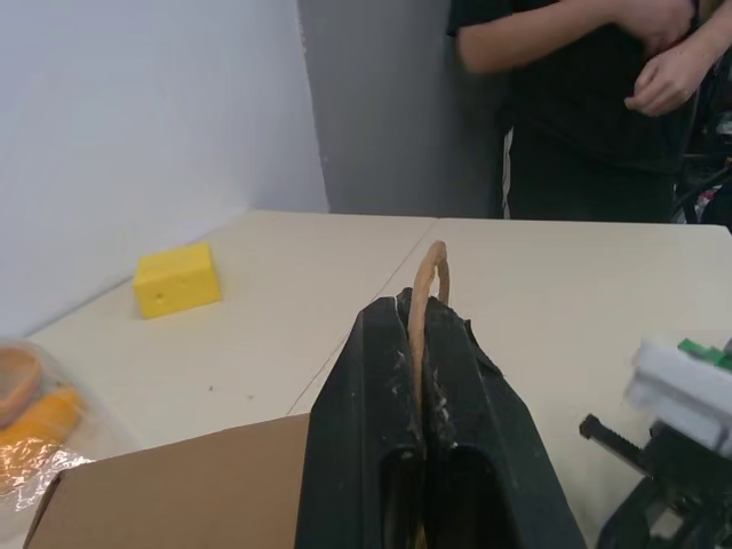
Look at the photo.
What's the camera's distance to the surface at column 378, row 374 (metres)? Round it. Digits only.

0.07

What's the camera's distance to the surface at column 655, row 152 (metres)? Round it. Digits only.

0.84

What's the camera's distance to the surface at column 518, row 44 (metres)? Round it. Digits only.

0.81

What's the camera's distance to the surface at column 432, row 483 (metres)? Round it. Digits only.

0.06

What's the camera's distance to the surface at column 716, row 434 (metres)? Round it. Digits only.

0.16

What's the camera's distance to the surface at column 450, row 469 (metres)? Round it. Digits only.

0.06

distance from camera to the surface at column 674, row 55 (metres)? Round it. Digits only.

0.73

